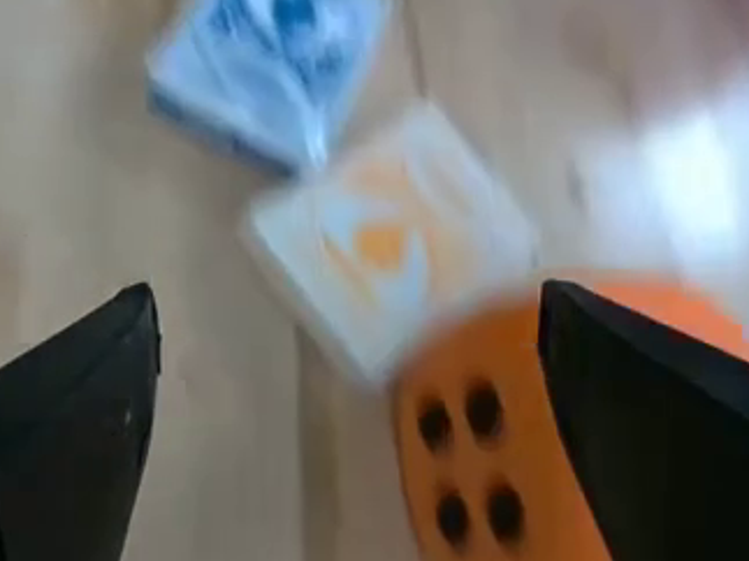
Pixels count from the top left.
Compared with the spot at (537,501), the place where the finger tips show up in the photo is higher.
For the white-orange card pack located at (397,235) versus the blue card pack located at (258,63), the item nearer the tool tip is the white-orange card pack.
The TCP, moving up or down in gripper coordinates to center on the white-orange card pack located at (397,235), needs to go 4.6 cm down.
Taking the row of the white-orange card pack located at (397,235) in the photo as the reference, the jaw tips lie below it.
